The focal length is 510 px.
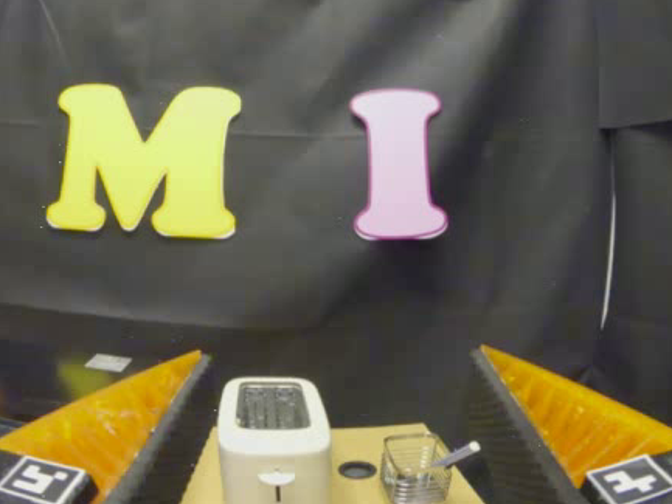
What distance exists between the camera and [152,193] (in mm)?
862

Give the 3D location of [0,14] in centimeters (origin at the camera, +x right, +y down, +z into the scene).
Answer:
(-69.2, -50.9, 73.3)

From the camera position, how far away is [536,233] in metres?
0.93

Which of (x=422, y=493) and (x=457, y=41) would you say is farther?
(x=457, y=41)

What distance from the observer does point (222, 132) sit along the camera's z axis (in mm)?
872

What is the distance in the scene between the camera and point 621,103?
2.762 ft

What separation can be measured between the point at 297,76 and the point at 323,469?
2.446ft

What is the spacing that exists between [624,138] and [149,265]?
960mm

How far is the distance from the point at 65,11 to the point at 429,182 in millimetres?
824

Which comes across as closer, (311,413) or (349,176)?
(311,413)

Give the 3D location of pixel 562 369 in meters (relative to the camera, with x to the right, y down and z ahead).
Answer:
(0.465, 0.297, 0.944)

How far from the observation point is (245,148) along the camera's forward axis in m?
0.88

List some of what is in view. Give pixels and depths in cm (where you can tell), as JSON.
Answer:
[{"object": "small wire basket", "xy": [413, 475]}, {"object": "white toaster", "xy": [273, 472], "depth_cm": 47.6}]

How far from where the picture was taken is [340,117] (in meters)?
0.89

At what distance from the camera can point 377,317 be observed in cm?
91.0

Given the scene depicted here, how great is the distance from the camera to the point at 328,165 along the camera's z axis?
2.904 feet

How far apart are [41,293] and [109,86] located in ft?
1.55
